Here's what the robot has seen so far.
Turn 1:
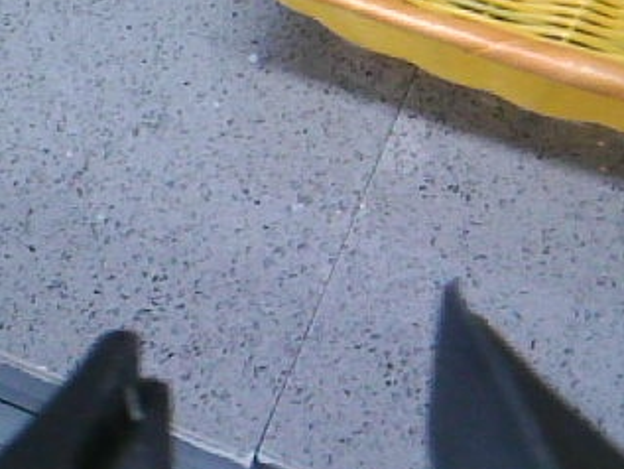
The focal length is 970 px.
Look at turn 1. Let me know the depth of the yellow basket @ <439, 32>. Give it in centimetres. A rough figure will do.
28
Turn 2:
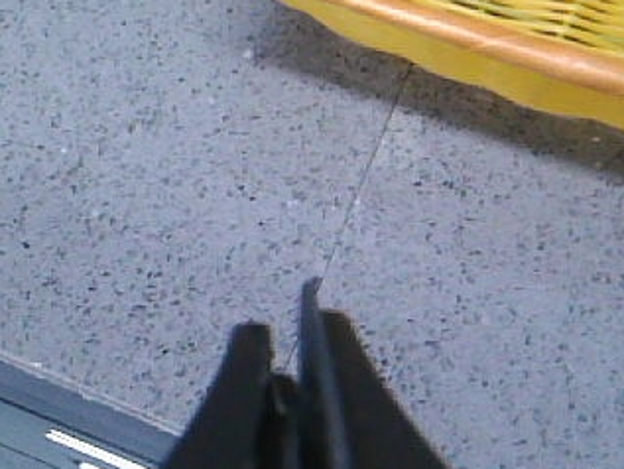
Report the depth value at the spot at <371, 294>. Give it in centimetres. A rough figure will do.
33
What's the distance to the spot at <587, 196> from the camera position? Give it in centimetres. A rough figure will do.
34
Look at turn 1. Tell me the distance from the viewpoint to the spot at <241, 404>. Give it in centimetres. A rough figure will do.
31
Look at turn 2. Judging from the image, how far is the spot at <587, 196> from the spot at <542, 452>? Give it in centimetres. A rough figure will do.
9
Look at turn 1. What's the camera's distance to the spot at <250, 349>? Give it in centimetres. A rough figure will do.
32
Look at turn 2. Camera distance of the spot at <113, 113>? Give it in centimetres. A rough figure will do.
36
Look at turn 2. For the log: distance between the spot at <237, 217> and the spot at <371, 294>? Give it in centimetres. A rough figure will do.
5
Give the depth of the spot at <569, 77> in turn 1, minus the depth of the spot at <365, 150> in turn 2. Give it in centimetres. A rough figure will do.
-7
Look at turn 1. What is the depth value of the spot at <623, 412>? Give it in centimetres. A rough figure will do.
31
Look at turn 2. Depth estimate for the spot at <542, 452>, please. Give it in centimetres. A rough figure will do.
31
